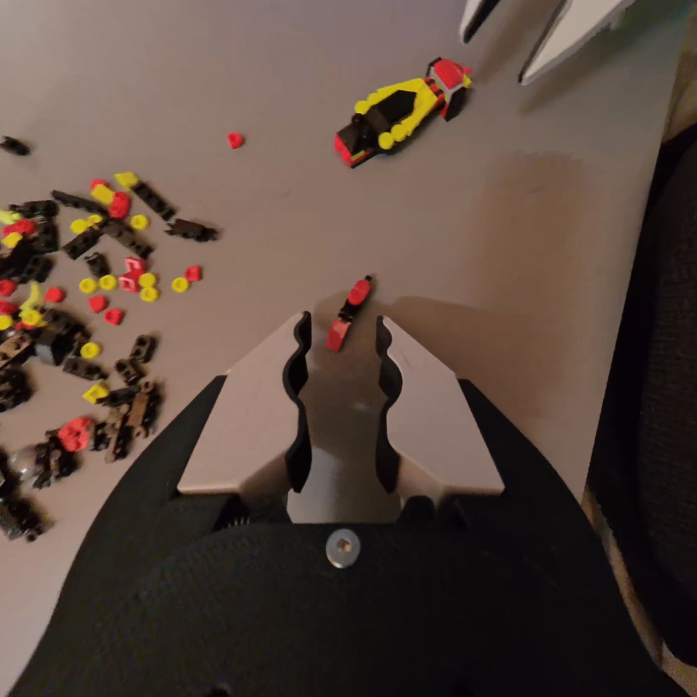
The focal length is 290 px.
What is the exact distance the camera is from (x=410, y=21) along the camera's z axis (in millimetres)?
186

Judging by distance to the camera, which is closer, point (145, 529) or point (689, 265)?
point (145, 529)

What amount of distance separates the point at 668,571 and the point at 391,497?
0.129 meters

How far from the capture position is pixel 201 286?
0.163 m

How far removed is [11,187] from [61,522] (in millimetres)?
191

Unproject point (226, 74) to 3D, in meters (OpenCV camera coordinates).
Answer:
(-0.076, -0.170, 0.182)

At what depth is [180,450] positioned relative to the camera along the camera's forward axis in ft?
0.232

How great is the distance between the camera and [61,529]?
0.476 ft

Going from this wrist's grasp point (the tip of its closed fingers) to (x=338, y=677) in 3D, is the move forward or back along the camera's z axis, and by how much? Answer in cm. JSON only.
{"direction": "back", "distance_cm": 11.5}

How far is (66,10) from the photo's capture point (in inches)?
7.40

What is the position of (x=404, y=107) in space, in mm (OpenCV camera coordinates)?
(30, -130, 158)

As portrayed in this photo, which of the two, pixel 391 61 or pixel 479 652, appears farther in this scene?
pixel 391 61

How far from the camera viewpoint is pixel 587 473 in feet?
0.488

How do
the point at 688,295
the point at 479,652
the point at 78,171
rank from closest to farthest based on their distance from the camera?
the point at 479,652, the point at 688,295, the point at 78,171

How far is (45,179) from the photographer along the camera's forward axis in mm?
172

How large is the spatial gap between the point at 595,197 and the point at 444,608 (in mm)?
220

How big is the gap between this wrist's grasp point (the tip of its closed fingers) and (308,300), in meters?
0.027

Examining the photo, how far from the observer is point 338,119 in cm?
17.7

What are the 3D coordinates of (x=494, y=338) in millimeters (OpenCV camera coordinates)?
(79, -5, 159)

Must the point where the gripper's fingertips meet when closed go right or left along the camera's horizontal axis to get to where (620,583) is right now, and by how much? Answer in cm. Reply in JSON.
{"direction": "right", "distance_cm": 16.0}

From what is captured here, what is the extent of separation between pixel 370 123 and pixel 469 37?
0.053m

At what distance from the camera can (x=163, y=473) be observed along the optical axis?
6.6 centimetres

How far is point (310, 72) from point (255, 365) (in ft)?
0.642

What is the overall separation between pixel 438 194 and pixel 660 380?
0.141 meters

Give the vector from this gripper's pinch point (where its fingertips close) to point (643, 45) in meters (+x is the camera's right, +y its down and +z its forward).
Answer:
(0.185, -0.175, 0.030)

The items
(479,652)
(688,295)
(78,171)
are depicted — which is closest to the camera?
(479,652)

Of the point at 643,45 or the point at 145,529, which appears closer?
the point at 145,529
